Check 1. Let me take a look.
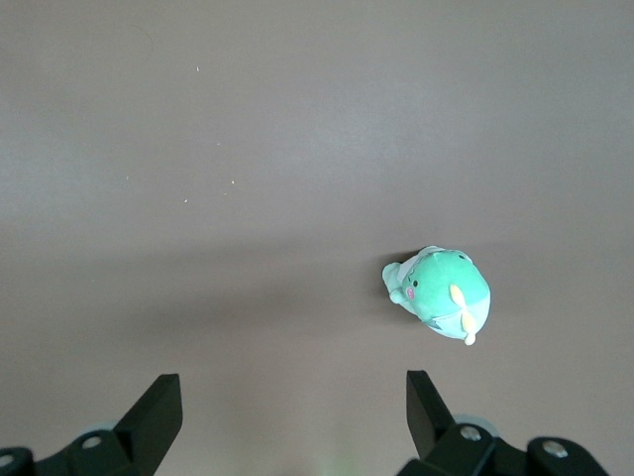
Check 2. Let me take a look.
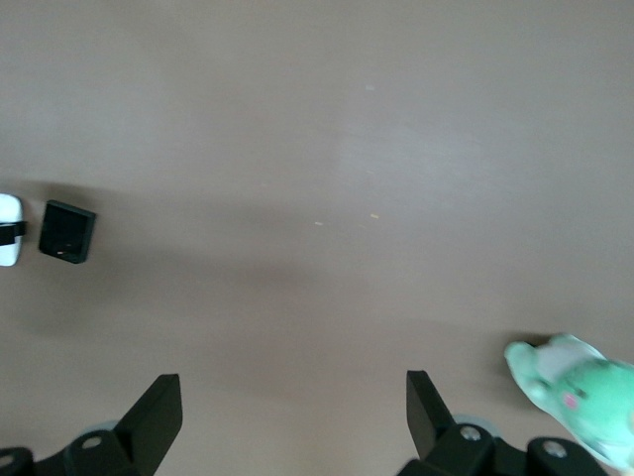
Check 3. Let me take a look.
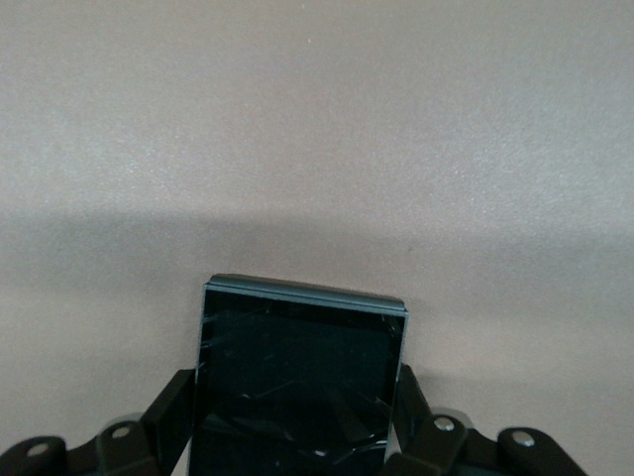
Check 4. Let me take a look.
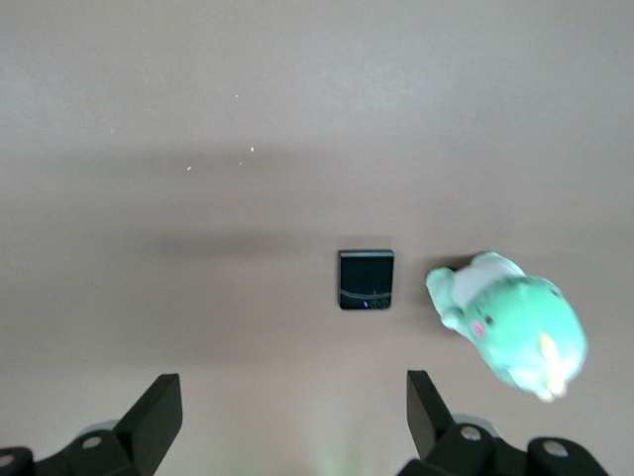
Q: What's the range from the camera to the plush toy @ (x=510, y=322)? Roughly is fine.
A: Roughly 14 inches.
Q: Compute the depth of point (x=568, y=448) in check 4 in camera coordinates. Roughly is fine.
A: Approximately 4 inches.
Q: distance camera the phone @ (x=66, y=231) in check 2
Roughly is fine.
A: 23 inches.
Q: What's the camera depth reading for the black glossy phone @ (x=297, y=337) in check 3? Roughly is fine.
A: The depth is 5 inches.
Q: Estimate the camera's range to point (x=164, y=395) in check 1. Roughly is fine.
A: Somewhere near 5 inches.
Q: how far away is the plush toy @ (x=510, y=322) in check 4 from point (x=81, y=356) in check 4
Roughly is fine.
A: About 22 inches apart.
